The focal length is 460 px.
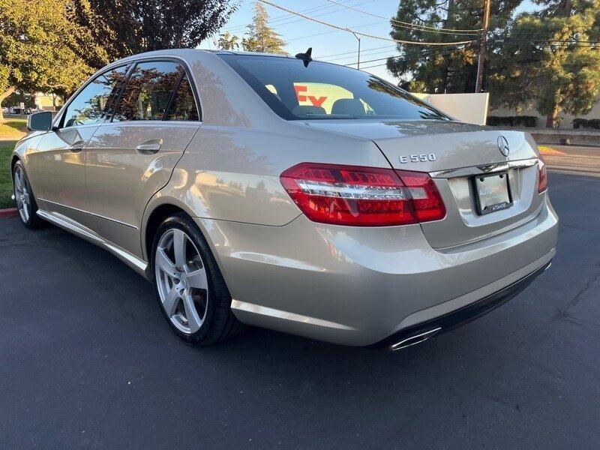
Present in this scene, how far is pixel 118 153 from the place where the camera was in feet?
10.1

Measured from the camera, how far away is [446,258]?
199 centimetres

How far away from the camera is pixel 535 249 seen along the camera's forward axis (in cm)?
246

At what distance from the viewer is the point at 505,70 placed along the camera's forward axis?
1298 inches

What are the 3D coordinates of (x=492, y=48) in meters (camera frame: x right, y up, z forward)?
(13.72, 12.60, 32.75)

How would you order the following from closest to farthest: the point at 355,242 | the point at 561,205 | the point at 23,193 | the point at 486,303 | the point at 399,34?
the point at 355,242 < the point at 486,303 < the point at 23,193 < the point at 561,205 < the point at 399,34

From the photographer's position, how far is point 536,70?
31797 millimetres

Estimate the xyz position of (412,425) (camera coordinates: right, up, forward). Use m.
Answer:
(0.52, -0.93, 2.12)

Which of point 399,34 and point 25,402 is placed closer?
point 25,402

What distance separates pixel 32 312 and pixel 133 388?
133 cm

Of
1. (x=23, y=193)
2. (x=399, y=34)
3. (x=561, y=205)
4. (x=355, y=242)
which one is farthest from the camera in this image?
(x=399, y=34)

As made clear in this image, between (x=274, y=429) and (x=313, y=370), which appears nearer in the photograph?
(x=274, y=429)

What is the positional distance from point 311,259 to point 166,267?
1.23 meters

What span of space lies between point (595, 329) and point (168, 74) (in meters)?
3.30

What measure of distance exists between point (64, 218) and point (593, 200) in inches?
328

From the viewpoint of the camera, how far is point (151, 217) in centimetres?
283

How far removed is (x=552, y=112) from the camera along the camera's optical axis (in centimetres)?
3177

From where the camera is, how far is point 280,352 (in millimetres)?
2738

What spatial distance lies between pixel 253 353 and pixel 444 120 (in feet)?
5.98

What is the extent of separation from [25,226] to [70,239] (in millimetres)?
856

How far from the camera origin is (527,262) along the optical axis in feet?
7.93

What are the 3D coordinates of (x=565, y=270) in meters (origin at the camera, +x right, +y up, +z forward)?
(2.48, -0.42, 4.28)

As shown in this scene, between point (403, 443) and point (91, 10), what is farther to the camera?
point (91, 10)
